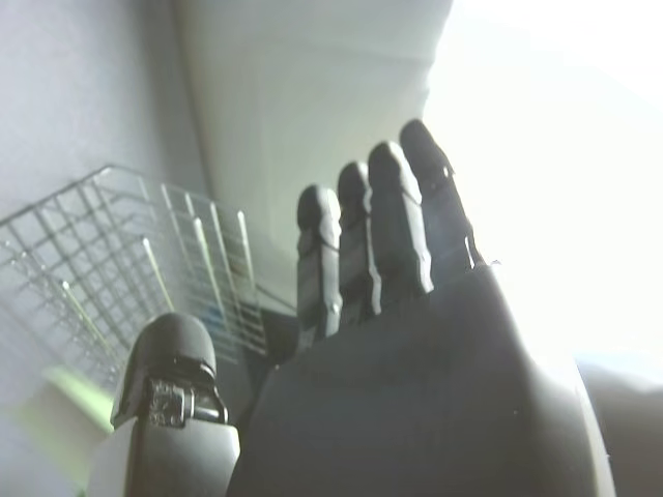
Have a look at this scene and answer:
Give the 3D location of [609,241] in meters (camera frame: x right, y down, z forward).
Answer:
(0.307, -0.019, 0.395)

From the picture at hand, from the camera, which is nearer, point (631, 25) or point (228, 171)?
point (631, 25)

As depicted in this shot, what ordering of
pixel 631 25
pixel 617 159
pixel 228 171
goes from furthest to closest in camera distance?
1. pixel 228 171
2. pixel 617 159
3. pixel 631 25

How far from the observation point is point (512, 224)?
1.332ft

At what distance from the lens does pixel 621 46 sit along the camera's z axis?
10.57 inches

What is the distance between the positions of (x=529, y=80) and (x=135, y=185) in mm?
394

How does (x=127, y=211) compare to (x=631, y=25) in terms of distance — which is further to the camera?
(x=127, y=211)

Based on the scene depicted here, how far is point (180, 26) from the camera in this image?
32.8 centimetres

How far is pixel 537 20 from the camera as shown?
0.273 meters

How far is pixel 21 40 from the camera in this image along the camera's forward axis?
0.730ft

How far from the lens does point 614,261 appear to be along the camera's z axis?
411 millimetres

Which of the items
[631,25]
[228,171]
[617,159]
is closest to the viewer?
[631,25]

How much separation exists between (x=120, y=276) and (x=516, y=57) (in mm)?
448

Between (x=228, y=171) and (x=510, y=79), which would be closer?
(x=510, y=79)

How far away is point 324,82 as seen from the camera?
343 millimetres

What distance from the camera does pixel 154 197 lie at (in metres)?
0.368

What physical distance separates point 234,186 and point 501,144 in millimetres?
327

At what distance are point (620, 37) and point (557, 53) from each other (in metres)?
0.045

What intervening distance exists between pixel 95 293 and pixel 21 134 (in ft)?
0.543

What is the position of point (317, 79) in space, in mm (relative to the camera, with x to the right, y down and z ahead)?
(-34, -182, 343)

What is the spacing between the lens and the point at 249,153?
413 mm

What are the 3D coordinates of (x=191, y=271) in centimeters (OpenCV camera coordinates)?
(-22.0, 1.9, 46.2)

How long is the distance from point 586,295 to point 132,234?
569 mm
